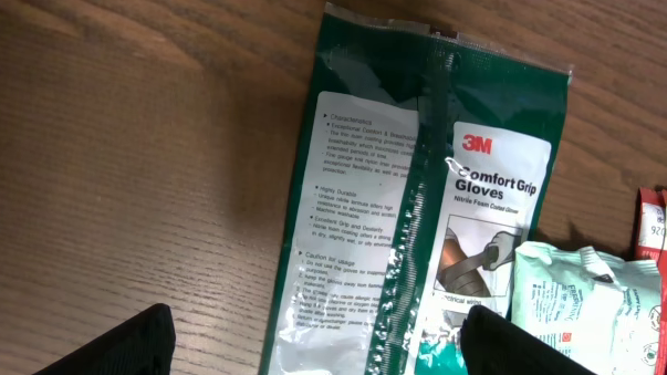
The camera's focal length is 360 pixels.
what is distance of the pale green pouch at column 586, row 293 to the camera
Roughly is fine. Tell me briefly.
18 cm, roughly.

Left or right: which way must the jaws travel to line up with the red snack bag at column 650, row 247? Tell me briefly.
Right for the red snack bag at column 650, row 247.

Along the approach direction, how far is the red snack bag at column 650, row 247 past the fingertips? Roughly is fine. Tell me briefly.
Around 10 cm to go.

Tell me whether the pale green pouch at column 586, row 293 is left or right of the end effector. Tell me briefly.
Going by the photo, right.

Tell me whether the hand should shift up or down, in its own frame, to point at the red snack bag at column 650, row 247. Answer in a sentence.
In the gripper frame, the vertical direction toward the red snack bag at column 650, row 247 is down.

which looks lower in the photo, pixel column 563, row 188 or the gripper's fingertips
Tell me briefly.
The gripper's fingertips are lower in the photo.

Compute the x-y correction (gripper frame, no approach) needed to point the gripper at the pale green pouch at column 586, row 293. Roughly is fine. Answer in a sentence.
Move 14 cm to the right and 5 cm down.

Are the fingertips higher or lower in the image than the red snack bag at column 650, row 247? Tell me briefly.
In the image, the fingertips appear lower than the red snack bag at column 650, row 247.

